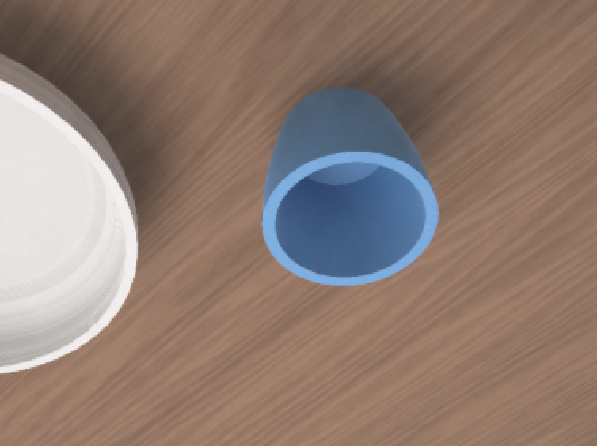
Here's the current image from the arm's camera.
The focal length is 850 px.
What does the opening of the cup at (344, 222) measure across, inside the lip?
3.9 centimetres
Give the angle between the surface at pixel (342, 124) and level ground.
84°
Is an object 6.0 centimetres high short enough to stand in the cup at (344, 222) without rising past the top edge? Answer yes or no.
No
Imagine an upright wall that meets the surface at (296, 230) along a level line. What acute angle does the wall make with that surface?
6°
